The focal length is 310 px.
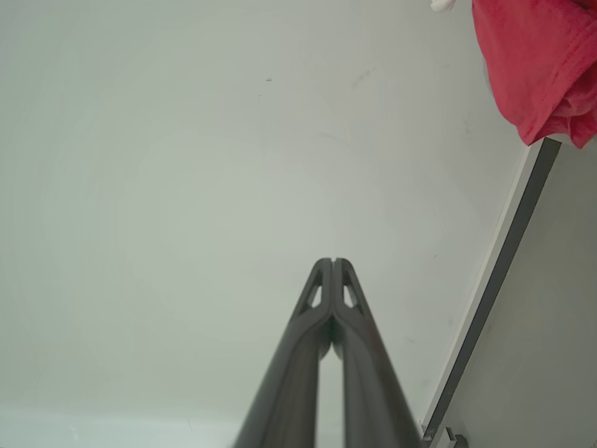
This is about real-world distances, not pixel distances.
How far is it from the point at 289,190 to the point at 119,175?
13.54 inches

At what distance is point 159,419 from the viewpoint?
97.0cm

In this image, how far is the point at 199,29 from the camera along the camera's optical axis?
0.547 metres

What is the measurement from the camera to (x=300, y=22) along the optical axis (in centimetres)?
52.7

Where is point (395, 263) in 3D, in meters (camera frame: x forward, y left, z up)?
(0.686, -0.227, -0.093)

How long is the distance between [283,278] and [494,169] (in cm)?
52.3

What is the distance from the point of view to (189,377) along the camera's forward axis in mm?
882

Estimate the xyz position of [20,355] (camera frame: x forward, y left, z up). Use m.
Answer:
(0.896, 0.797, -0.376)

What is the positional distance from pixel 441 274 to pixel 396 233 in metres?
0.165

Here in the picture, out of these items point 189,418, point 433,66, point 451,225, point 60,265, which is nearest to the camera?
point 433,66

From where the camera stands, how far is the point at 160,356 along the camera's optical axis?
0.856 meters

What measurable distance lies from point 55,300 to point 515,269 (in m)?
1.149

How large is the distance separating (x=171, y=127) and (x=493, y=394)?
96.3 cm

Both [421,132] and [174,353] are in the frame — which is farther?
[174,353]

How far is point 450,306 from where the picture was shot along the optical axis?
0.719 metres

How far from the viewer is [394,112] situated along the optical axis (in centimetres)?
56.5

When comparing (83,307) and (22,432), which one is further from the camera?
(22,432)

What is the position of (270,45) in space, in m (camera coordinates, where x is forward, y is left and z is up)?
(0.546, 0.047, 0.304)

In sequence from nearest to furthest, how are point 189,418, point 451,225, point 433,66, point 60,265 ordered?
point 433,66, point 451,225, point 60,265, point 189,418

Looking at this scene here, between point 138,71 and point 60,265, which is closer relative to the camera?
point 138,71

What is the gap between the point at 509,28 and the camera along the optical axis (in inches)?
7.46

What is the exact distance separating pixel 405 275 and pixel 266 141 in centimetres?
43.1

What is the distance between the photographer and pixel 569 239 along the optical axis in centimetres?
52.2
